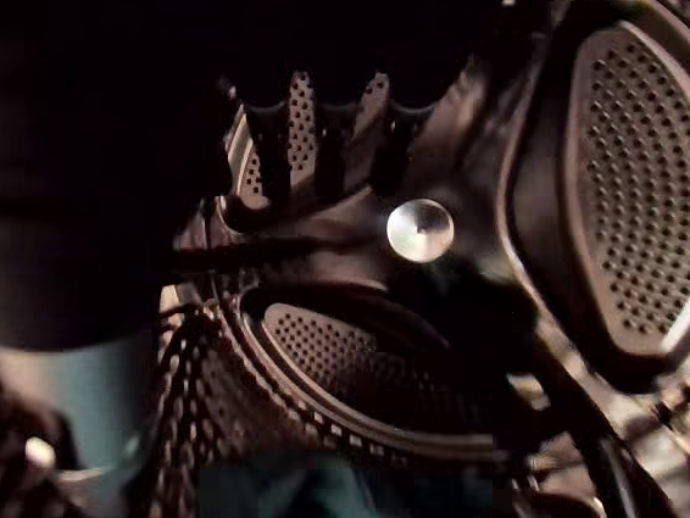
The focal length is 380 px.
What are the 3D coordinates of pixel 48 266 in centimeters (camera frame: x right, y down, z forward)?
(-4.9, 0.1, 6.0)

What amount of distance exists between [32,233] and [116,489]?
0.076 m

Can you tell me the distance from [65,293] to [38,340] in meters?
0.012

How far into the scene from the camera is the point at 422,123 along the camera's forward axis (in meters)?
0.113

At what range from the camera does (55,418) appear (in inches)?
3.03

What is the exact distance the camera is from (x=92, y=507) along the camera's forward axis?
0.101 m

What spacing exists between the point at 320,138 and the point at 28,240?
0.286ft

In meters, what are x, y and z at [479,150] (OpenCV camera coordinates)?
(0.071, -0.057, 0.208)

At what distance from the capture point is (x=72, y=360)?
72 mm

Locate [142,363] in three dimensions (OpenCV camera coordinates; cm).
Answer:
(-4.6, 2.4, 8.4)

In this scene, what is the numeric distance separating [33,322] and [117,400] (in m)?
0.027

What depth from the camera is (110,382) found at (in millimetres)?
79

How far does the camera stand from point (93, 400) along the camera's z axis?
7.8cm

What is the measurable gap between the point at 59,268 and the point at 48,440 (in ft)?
0.151

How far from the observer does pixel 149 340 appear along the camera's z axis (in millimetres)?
84

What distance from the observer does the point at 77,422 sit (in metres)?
0.079

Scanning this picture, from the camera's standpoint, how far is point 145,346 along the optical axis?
84mm
